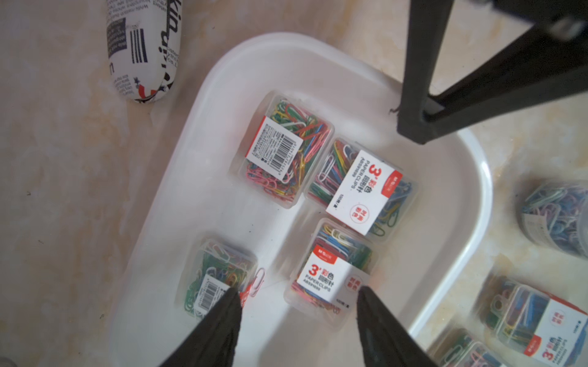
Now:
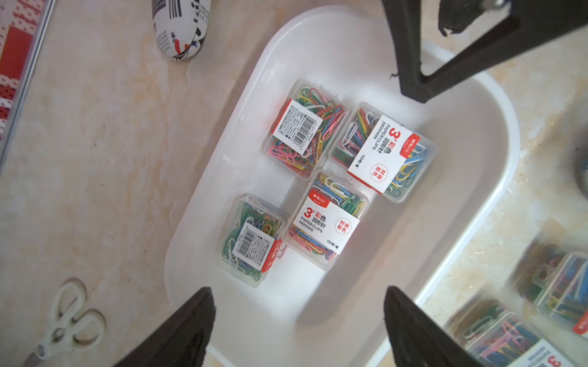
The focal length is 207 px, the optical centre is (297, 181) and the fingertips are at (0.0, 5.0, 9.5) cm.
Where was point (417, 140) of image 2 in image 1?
[399, 177]
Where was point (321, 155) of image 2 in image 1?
[302, 181]
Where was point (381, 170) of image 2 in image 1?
[362, 211]
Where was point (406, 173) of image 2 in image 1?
[389, 210]
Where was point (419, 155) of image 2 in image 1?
[402, 190]
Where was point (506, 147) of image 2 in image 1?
[479, 199]
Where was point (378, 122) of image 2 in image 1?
[356, 158]
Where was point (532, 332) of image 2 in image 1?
[495, 358]
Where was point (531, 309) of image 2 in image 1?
[490, 333]
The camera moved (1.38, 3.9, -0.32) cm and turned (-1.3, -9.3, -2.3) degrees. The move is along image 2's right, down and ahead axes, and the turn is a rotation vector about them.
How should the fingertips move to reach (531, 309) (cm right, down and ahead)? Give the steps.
In image 1: (490, 333)
Lens distortion: small
With the camera's turn undone = (490, 333) rotated by (1.3, 9.3, 2.3) degrees = (552, 363)
Disparity in y = 363 - 309 = 54 px
Pixels from centre = 363 - 181 = 182 px
Depth = (focal length × move down - pixels from centre × move ahead) / disparity = (207 × 3.9 - 182 × (-0.32)) / 54 = (807.3 - (-58.24)) / 54 = 865.54 / 54 = 16.0 cm
Right of the camera ≈ 18.2 cm
Down from the camera ≈ 9.4 cm
Offset = (right, down, depth) - fingertips = (18.2, 9.4, 16.0) - (0.0, 5.0, 9.5) = (18.2, 4.4, 6.5) cm
Would the fingertips close on that exact spot? no
